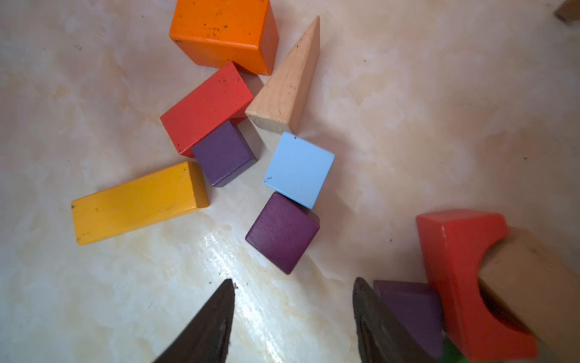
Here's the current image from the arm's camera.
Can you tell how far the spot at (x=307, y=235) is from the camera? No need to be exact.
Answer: approximately 4 in
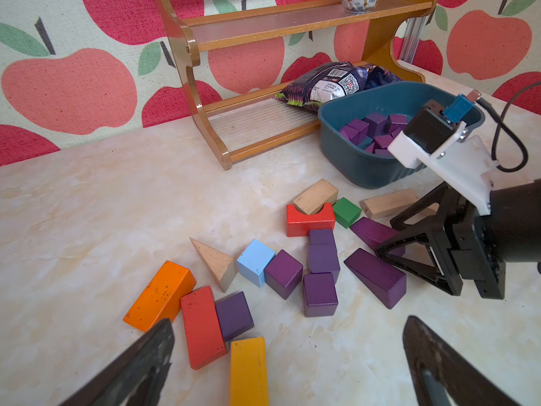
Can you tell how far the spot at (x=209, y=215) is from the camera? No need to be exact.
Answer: approximately 13 in
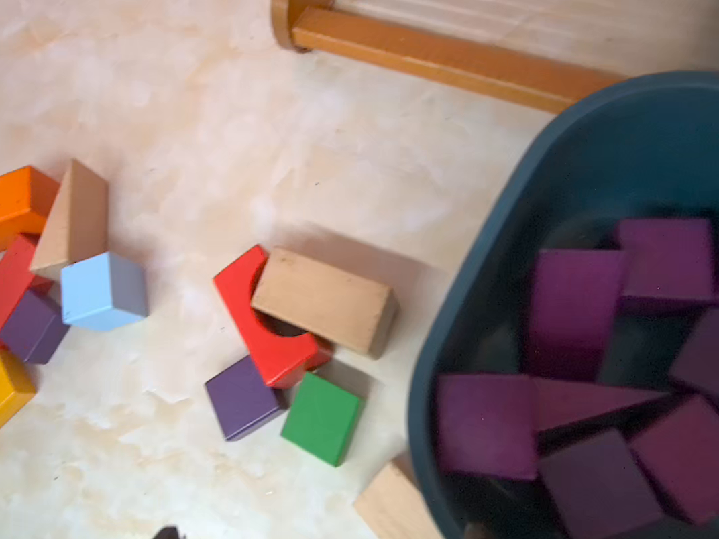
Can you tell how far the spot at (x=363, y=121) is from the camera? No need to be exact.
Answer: approximately 10 in
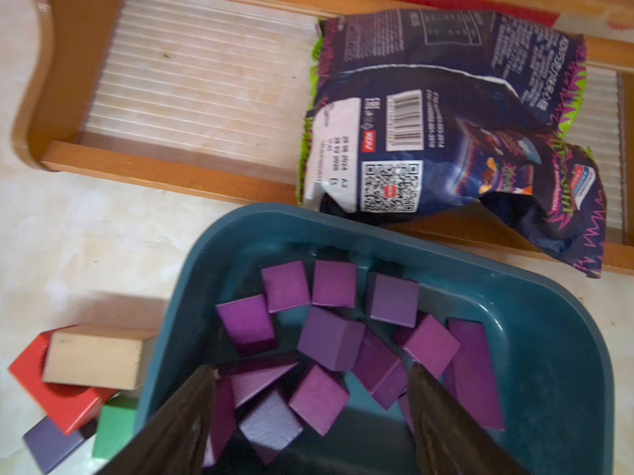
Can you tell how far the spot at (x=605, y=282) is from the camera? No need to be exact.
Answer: approximately 9 in
